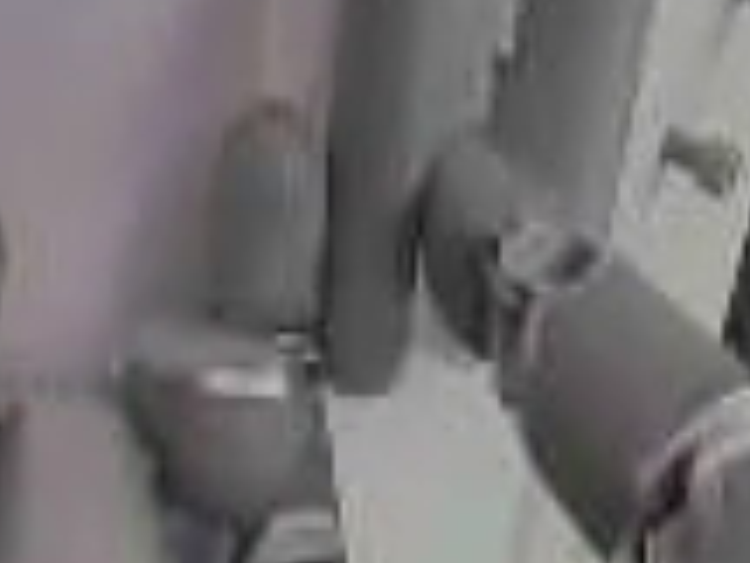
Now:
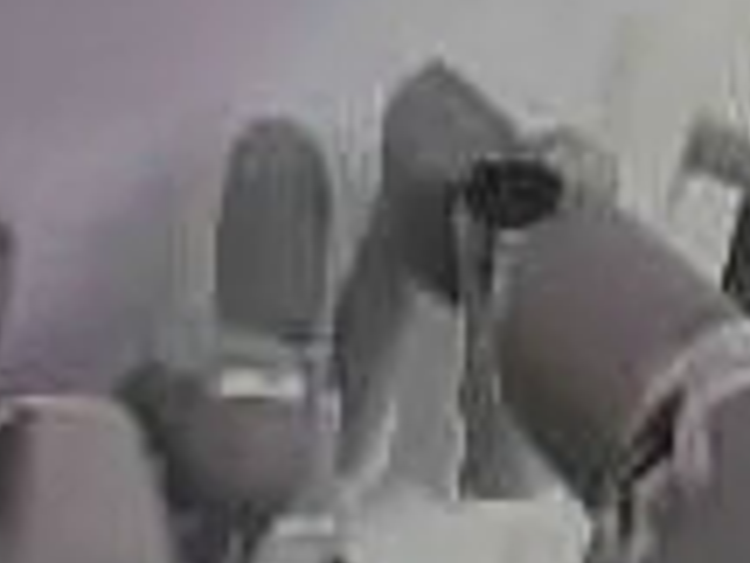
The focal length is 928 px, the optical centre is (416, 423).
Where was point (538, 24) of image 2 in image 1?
out of view
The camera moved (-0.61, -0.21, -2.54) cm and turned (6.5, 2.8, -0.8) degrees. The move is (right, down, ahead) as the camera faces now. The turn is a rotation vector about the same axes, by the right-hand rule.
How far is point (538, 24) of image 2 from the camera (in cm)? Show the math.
In image 1: out of view, so can't triangulate
Estimated depth ≈ 19.4 cm
